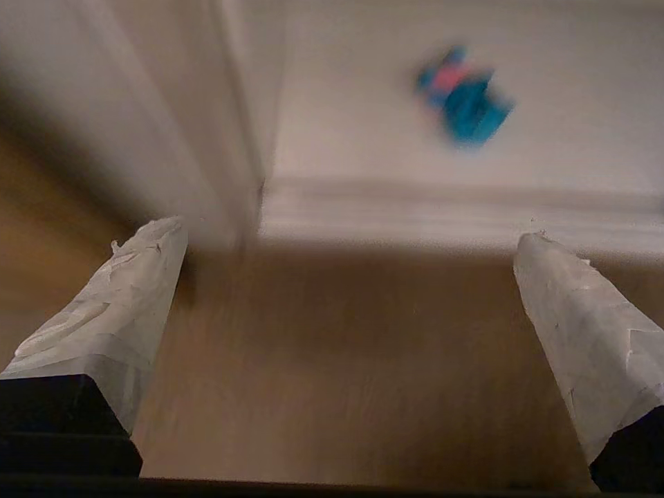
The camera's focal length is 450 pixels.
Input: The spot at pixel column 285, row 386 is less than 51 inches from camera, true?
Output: Yes
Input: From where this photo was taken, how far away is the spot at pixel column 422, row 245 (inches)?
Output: I'd estimate 31.9 inches.
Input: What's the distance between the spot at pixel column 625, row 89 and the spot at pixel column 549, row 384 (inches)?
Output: It comes to 22.1 inches.
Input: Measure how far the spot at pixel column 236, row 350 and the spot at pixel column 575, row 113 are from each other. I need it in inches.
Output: Close to 29.4 inches.
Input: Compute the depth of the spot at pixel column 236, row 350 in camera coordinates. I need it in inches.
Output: Roughly 30.3 inches from the viewpoint.
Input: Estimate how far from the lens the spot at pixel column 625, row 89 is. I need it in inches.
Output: It's 33.8 inches away.
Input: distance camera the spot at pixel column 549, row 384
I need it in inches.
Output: The depth is 30.9 inches.
